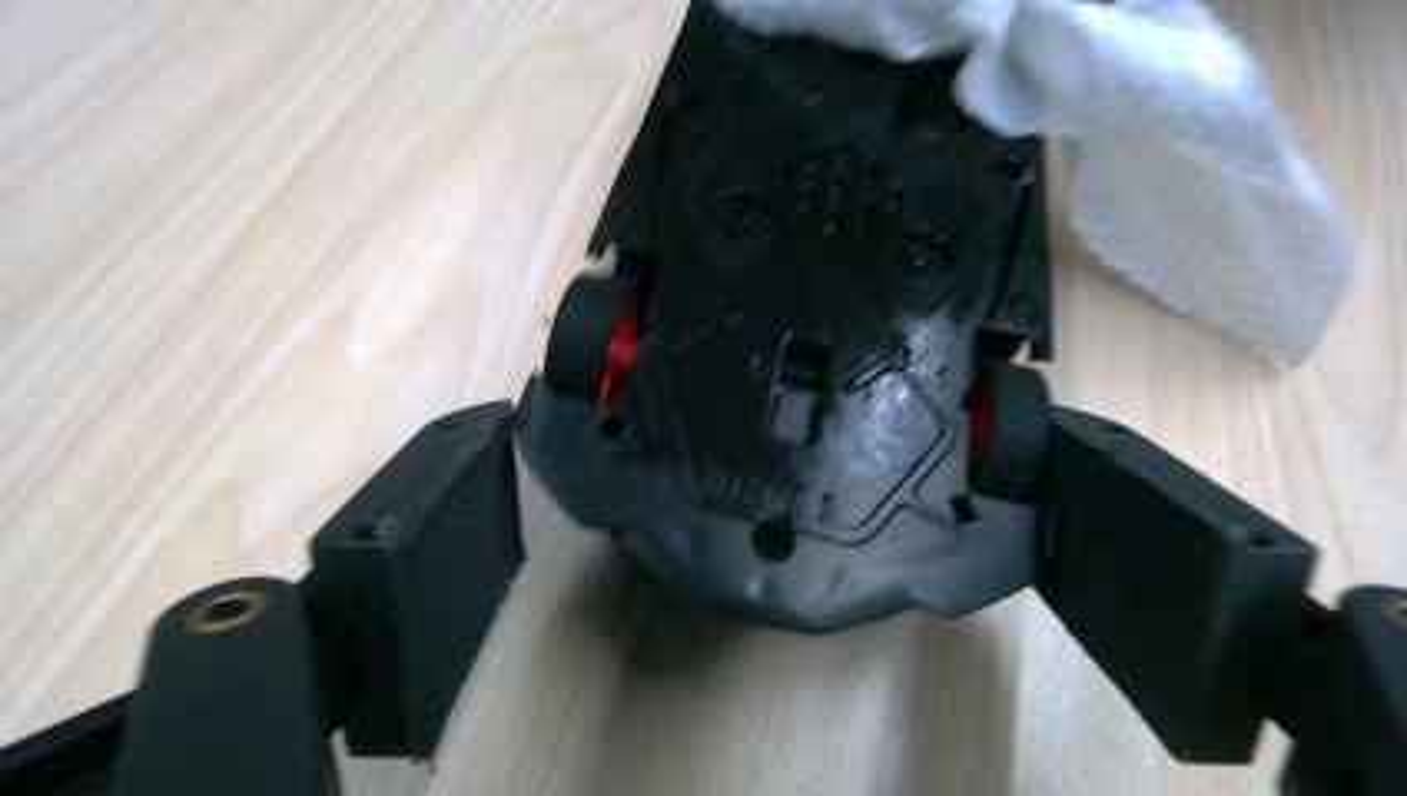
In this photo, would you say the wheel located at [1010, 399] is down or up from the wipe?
down

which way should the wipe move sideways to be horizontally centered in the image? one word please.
left

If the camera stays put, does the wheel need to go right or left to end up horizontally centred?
left

